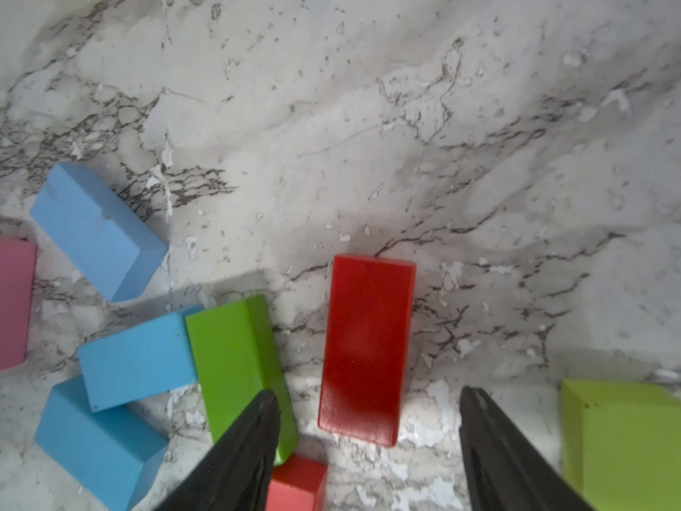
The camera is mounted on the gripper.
Prompt: Give an estimate of the overall length of the red block near x=367, y=342. Roughly is fine.
Response: approximately 6 cm

Prompt: is the red block near x=367, y=342 over 1 cm wide
True or false?
Response: true

Prompt: How far is the green block near x=230, y=357 from where the picture was taken? Roughly is fine.
Response: approximately 12 cm

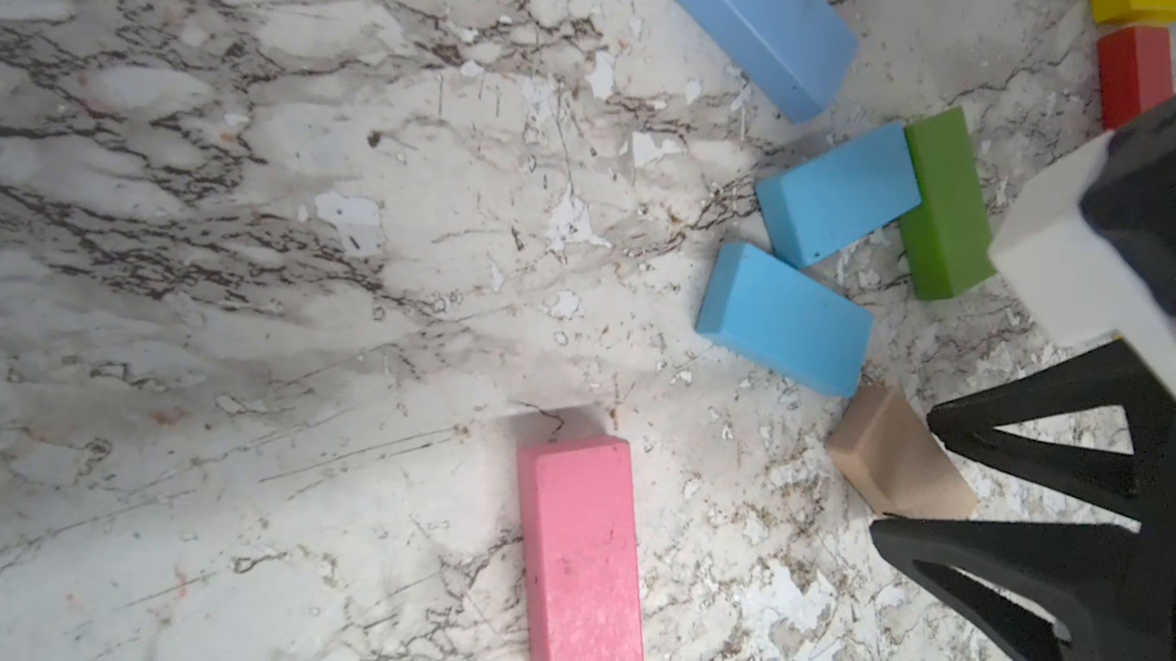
Prompt: How far is the marble desk near x=69, y=235 from where the picture was taken? Roughly is fine.
Response: approximately 14 cm

